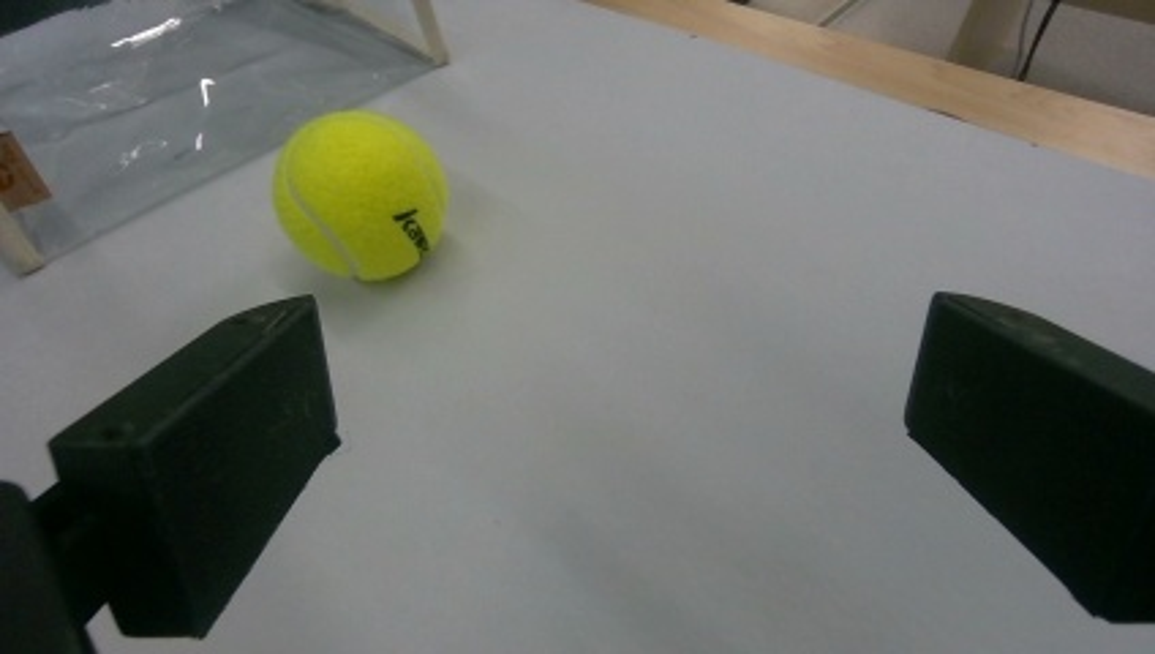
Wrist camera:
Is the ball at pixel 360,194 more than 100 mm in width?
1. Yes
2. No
2
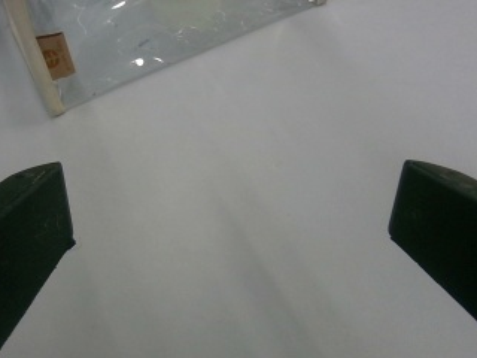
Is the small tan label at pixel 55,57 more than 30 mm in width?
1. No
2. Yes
1
